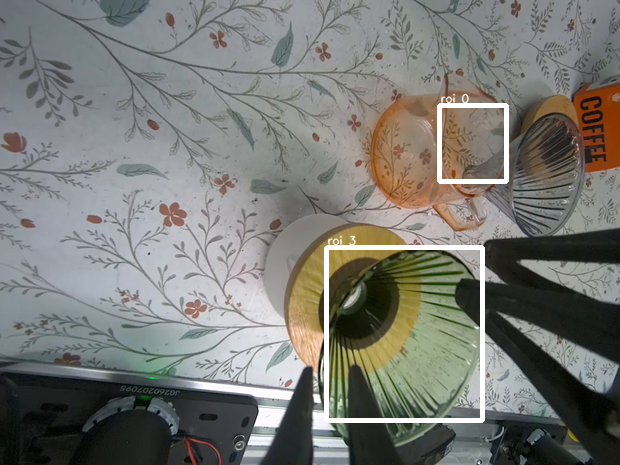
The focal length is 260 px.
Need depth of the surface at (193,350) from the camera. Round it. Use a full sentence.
The z-distance from the camera to the surface at (193,350) is 0.24m.
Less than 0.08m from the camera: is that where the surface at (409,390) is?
No.
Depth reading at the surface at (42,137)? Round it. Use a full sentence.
The surface at (42,137) has a depth from the camera of 0.19m.
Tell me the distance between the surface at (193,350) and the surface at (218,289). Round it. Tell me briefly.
Straight-line distance, the surface at (193,350) to the surface at (218,289): 0.06m.
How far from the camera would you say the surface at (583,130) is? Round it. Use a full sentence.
From where the picture was taken, the surface at (583,130) is about 0.34m away.
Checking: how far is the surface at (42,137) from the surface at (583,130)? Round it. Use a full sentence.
The distance separating the surface at (42,137) and the surface at (583,130) is roughly 0.60m.
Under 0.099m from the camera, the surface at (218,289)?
No.
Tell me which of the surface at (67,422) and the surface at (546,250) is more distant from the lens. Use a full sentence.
In this photo, of the surface at (67,422) and the surface at (546,250), the more distant one is the surface at (67,422).
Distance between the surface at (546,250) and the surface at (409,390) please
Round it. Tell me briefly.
Straight-line distance, the surface at (546,250) to the surface at (409,390): 0.10m.
